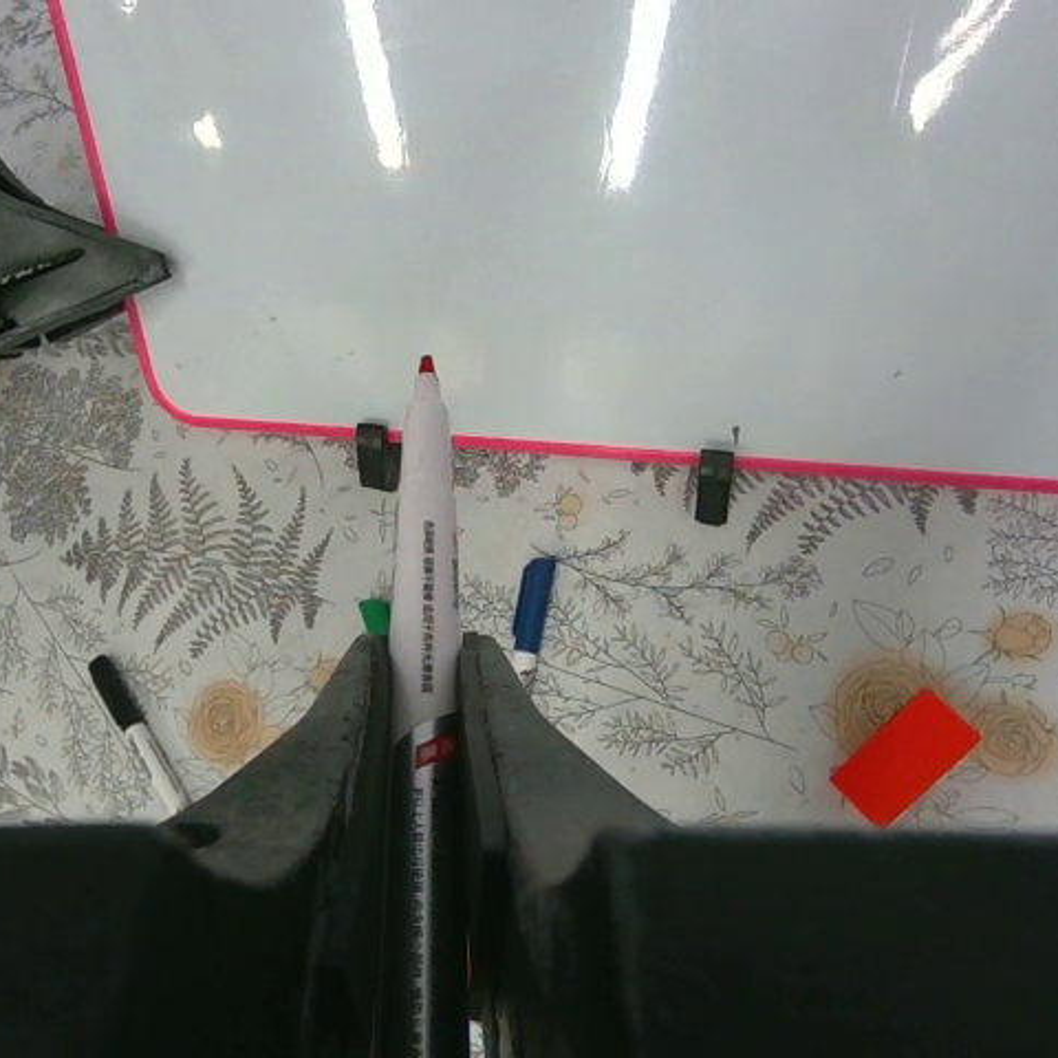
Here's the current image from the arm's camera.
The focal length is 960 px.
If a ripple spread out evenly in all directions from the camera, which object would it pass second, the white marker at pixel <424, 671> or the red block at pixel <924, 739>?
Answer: The red block
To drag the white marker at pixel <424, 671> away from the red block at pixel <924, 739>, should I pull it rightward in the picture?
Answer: No
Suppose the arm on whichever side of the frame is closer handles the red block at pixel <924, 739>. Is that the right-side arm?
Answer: Yes
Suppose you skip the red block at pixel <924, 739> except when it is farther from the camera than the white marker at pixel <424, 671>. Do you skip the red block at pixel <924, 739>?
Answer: No
